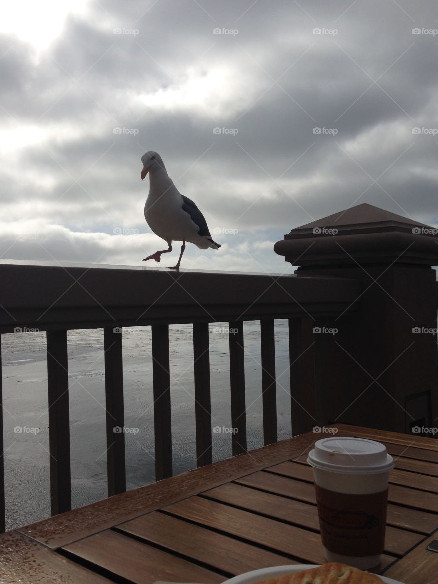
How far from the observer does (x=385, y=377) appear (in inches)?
85.3

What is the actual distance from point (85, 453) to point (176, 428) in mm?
341

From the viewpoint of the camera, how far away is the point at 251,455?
1.18 metres

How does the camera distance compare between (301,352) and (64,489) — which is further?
(301,352)

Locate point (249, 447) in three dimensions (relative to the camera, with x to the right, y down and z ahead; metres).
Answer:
(0.11, 0.56, 1.84)

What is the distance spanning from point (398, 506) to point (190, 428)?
1.15 metres

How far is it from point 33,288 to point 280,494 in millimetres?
656

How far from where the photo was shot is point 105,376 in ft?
4.60

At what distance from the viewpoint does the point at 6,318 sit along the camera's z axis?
3.51 ft

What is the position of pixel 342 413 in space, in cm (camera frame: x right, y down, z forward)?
(54, 53, 223)

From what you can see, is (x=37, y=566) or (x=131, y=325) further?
(x=131, y=325)

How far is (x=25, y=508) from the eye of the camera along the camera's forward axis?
5.23ft

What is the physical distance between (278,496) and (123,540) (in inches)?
12.1

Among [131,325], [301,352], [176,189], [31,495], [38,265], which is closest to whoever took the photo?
[38,265]

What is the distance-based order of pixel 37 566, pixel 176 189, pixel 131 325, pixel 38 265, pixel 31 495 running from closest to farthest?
pixel 37 566 < pixel 38 265 < pixel 131 325 < pixel 31 495 < pixel 176 189

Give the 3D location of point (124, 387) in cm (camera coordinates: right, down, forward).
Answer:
(-31, 31, 169)

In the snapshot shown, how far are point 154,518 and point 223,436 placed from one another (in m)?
0.95

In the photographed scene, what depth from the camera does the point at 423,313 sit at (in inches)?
91.9

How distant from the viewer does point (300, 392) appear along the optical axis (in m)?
2.01

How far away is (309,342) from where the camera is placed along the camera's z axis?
2255mm

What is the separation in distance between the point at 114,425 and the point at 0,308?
0.50 meters

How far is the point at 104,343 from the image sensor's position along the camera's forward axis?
54.8 inches

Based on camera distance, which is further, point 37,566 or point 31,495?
point 31,495
